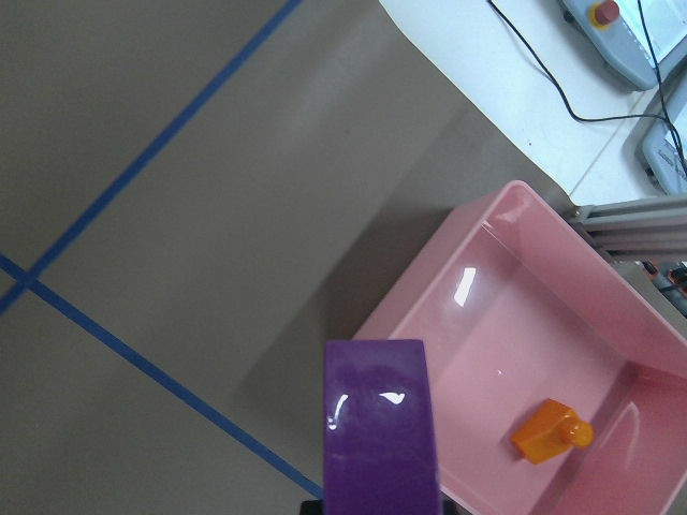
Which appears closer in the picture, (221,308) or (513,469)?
(221,308)

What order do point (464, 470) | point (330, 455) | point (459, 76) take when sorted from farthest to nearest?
point (459, 76), point (464, 470), point (330, 455)

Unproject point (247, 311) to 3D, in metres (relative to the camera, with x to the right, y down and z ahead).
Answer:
(-0.089, 0.047, 0.460)

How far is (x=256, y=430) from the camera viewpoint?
0.461 metres

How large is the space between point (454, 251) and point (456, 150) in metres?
0.155

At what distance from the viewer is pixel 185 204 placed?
0.446 meters

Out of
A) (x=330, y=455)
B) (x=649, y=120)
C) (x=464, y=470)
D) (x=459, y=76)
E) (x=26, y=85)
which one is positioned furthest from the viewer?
(x=649, y=120)

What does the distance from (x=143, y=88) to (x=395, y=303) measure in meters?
0.292

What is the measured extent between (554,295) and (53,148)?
0.509 m

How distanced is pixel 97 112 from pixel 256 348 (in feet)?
0.815

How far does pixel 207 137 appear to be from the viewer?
45.2 centimetres

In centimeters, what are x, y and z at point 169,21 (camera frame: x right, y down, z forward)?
(-15.6, -21.3, 44.4)

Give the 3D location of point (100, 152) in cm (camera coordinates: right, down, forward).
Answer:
(-20.9, -9.2, 42.8)

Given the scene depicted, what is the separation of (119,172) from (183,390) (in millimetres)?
199

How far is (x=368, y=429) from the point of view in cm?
14.0

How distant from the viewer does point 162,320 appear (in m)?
0.440

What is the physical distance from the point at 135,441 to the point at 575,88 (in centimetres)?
68.5

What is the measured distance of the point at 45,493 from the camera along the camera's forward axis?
416 mm

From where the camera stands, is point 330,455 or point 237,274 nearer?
point 330,455

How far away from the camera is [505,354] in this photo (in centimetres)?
52.9

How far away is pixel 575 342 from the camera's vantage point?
21.78 inches

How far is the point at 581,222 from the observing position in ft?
1.727
